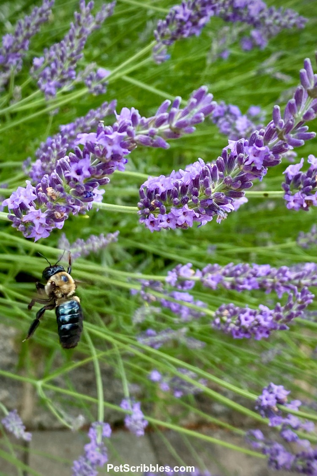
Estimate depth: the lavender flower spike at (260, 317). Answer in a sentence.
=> From the lens, the lavender flower spike at (260, 317) is about 17.1 centimetres away.
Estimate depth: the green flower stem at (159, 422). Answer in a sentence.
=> From the lens, the green flower stem at (159, 422) is about 19.2 centimetres away.
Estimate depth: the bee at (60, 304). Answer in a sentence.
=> From the lens, the bee at (60, 304) is about 16.8 centimetres away.
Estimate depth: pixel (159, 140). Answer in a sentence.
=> From the lens, pixel (159, 140) is about 11.9 centimetres away.
